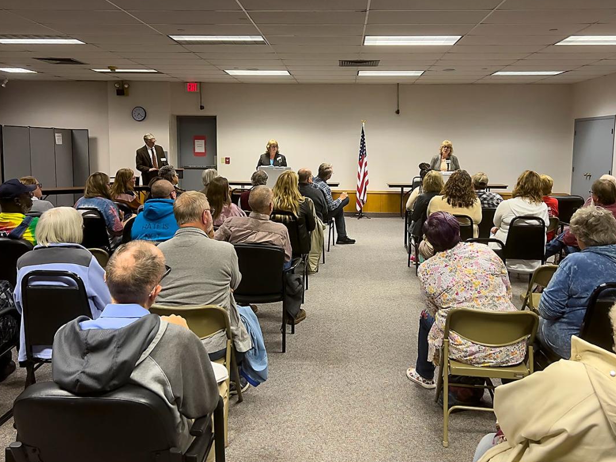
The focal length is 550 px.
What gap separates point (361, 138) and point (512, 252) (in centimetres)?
730

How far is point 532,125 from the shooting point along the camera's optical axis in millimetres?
12381

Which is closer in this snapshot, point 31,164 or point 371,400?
point 371,400

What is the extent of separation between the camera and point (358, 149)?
504 inches

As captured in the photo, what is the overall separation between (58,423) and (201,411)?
1.48 ft

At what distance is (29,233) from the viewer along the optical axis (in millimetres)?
4287

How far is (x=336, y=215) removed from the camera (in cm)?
887

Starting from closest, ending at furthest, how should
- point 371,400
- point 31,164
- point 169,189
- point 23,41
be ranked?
point 371,400 < point 169,189 < point 23,41 < point 31,164

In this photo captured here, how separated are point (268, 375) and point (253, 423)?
0.71 metres

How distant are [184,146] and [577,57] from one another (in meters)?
8.72

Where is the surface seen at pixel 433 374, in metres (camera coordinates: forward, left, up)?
(3.54, -0.81, -0.93)

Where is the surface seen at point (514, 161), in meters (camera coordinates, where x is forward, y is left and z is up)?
(12.52, -4.76, 1.60)

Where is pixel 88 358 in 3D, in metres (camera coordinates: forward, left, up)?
(1.57, 0.62, -0.36)

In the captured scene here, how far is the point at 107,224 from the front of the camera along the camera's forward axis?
5.69m

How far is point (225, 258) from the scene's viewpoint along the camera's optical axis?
305cm

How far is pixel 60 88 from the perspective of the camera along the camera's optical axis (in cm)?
1302

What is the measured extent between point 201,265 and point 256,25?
13.9 ft

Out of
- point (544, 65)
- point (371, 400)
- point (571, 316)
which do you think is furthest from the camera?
point (544, 65)

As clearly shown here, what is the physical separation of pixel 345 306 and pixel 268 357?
1.49 meters

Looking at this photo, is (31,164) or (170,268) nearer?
(170,268)

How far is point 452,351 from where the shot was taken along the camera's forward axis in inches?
114

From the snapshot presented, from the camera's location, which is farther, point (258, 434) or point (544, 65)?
point (544, 65)

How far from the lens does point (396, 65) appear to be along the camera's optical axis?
30.8ft
